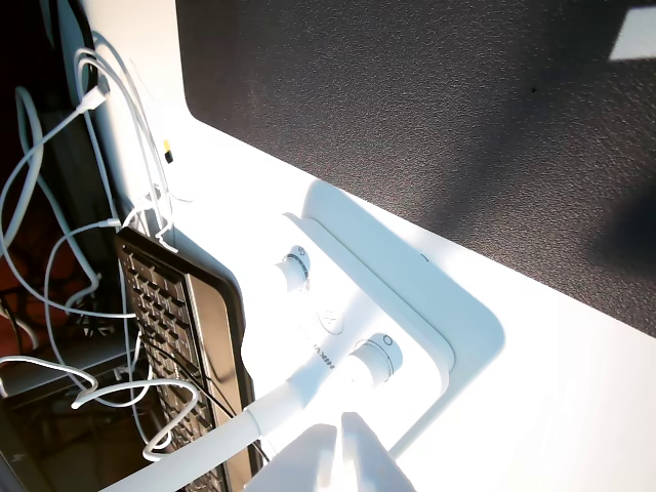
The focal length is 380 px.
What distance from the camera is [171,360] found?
0.903 feet

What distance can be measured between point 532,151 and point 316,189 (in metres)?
0.063

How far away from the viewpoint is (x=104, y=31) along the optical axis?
201mm

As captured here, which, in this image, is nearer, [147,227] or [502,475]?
[502,475]

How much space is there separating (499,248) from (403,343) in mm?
32

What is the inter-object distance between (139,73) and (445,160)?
0.169 meters

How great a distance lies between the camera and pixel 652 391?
0.218ft

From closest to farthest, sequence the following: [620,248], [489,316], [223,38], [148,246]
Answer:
1. [620,248]
2. [489,316]
3. [223,38]
4. [148,246]

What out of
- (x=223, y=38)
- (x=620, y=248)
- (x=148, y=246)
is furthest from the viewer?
(x=148, y=246)

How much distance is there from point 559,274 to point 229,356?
164 mm

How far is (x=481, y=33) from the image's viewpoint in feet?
0.220

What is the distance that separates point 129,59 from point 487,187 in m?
0.189

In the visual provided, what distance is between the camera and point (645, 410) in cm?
6.8

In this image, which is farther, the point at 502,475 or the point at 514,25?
the point at 502,475

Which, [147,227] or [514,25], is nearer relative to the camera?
[514,25]

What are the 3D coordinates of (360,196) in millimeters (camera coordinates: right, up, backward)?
(12, 20, -102)

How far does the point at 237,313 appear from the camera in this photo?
7.47 inches

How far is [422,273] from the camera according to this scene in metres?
0.097

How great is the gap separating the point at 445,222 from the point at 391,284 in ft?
0.090

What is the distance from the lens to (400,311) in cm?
9.9

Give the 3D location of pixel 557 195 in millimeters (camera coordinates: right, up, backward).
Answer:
(41, 13, -66)

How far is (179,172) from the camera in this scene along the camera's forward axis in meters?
0.190

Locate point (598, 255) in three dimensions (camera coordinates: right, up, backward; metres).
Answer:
(0.047, 0.002, -0.065)
